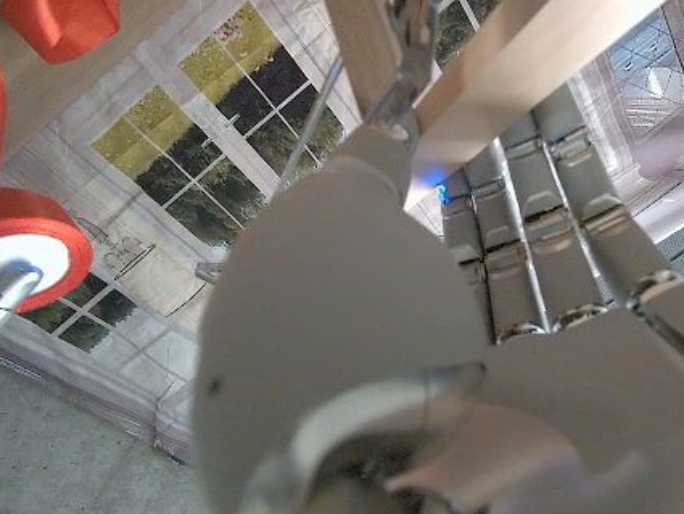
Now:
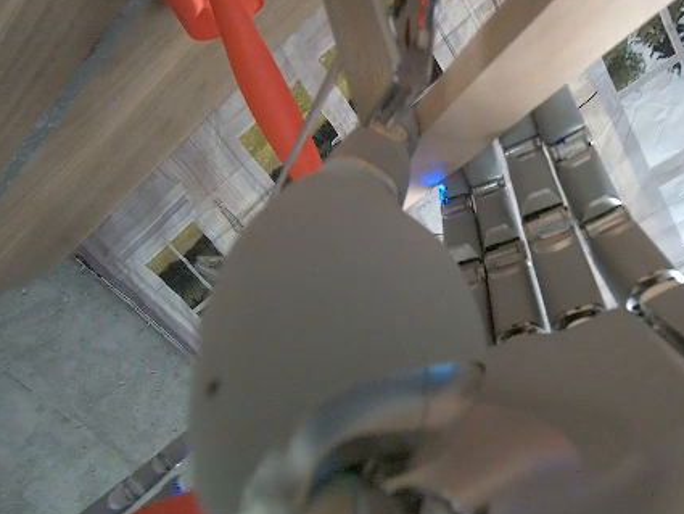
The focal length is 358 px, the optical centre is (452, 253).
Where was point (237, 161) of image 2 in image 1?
[92, 169]
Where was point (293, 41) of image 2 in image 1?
[145, 46]
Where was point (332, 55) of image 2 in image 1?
[194, 61]
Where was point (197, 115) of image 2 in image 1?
[36, 123]
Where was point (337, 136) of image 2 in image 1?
[207, 138]
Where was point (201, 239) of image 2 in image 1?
hidden
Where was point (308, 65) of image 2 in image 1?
[166, 70]
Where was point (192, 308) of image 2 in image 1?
[51, 332]
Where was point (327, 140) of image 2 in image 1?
[197, 143]
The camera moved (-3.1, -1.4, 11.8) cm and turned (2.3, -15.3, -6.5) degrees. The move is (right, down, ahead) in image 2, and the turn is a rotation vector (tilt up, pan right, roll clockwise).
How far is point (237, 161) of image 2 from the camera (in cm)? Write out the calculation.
Match in image 1: (92, 169)
Lens distortion: small, but non-square pixels can throw off triangulation
Estimated depth ≈ 62.4 cm
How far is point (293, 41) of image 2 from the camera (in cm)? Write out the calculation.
Match in image 1: (145, 46)
Lens distortion: small, but non-square pixels can throw off triangulation
Estimated depth ≈ 53.9 cm
